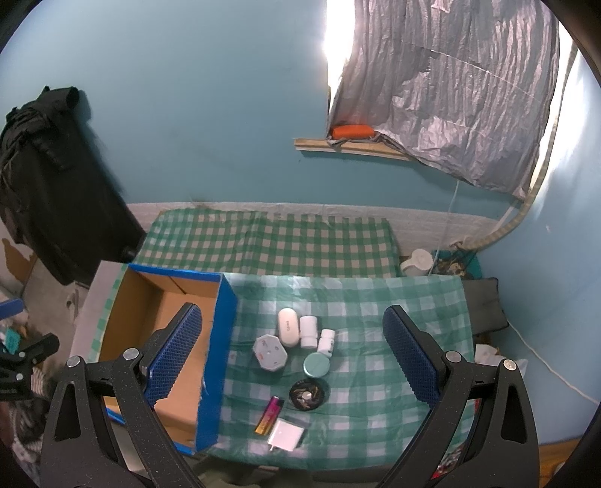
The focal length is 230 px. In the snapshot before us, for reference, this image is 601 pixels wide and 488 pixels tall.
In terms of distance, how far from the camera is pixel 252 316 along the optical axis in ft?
1.440

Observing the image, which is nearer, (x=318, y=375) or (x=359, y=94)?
(x=318, y=375)

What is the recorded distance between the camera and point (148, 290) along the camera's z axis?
0.451 metres

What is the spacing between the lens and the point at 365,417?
1.005ft

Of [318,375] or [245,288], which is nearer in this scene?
[318,375]

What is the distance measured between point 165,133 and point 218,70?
1.142ft

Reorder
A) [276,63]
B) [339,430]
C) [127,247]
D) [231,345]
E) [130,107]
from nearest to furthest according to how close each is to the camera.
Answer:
[339,430] < [231,345] < [276,63] < [130,107] < [127,247]

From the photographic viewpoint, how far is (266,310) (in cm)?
44.5

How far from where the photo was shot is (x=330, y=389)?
1.137 ft

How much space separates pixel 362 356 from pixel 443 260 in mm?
1072

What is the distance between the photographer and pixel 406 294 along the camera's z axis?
0.442 m

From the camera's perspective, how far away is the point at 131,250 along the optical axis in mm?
1162

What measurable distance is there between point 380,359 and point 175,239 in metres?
0.987

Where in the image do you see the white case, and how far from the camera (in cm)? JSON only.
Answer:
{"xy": [288, 331], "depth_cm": 39.2}

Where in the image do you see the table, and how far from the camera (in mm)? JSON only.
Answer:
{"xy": [376, 375], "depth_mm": 353}

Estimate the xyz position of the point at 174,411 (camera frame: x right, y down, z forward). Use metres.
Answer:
(-0.224, 0.324, 0.314)

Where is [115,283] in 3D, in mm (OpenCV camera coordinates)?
(-470, 111, 486)

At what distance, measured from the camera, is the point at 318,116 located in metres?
0.672

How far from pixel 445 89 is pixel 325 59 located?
0.420 m
